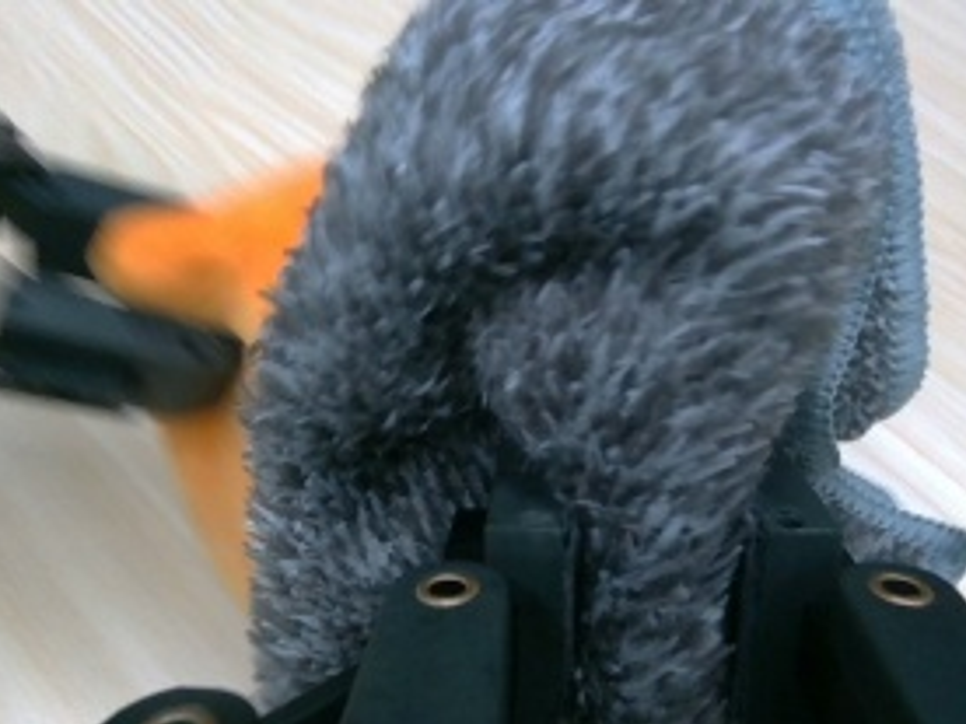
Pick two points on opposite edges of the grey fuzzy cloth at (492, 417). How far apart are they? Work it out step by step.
True span ~ 8.6 cm
Edges: (246, 417), (880, 417)
Span in the image = 880 - 246 = 634 px
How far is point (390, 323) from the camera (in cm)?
7.5
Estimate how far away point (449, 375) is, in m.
0.080
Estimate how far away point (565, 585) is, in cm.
7.5
